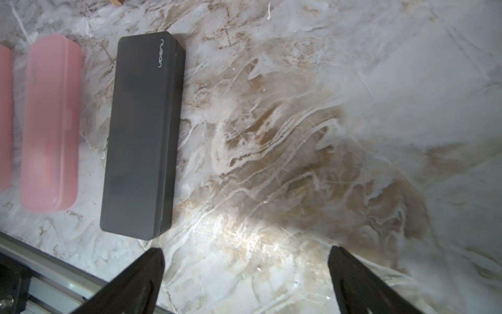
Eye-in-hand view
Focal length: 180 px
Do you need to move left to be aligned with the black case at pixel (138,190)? Yes.
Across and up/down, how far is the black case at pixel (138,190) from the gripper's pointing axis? Shift 111 millimetres left and 20 millimetres down.
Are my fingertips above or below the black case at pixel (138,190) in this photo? The fingertips appear below the black case at pixel (138,190) in the photo.
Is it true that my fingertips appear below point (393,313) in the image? No.
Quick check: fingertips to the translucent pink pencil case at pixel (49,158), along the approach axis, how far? Something like 130 millimetres.
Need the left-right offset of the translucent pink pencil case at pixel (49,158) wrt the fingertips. It's 248 millimetres left.
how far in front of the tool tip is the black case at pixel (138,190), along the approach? Close to 82 millimetres.
